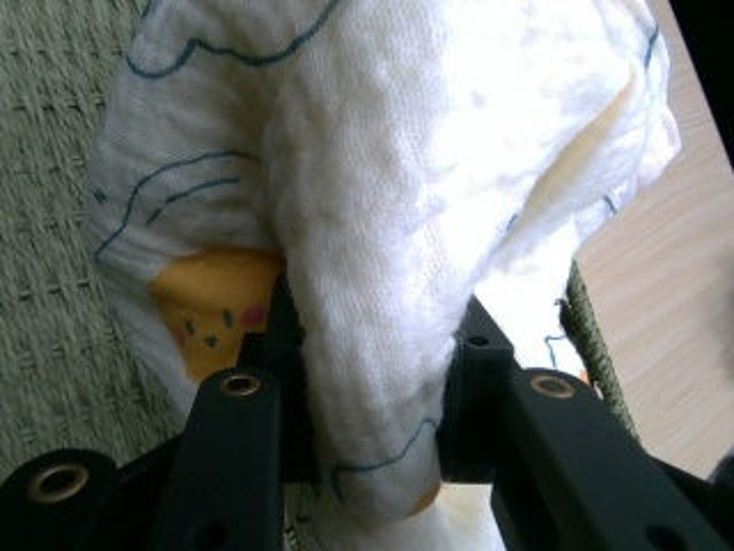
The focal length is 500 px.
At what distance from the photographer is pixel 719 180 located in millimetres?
585

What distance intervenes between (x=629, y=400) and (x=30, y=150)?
0.423m

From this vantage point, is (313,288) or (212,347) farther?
(212,347)

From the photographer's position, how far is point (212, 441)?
0.059 m

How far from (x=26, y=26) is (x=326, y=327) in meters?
0.217

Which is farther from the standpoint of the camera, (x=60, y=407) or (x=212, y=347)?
(x=60, y=407)

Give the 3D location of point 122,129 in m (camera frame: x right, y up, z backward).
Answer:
(-0.042, 0.025, -0.082)

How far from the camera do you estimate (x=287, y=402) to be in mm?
77

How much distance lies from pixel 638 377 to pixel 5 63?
0.458 m

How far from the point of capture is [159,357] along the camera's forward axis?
10.4 centimetres

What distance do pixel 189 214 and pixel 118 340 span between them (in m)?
0.132

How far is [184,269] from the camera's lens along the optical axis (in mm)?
92

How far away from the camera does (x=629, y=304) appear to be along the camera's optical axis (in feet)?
1.402

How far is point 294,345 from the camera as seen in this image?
7.6 centimetres

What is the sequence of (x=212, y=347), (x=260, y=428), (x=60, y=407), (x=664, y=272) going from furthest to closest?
(x=664, y=272) → (x=60, y=407) → (x=212, y=347) → (x=260, y=428)

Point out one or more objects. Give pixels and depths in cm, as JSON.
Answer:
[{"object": "cloth", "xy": [386, 207], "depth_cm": 6.9}]

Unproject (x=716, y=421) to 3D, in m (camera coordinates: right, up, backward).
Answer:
(0.311, -0.130, -0.473)

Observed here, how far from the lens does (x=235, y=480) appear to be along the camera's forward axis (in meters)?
0.053
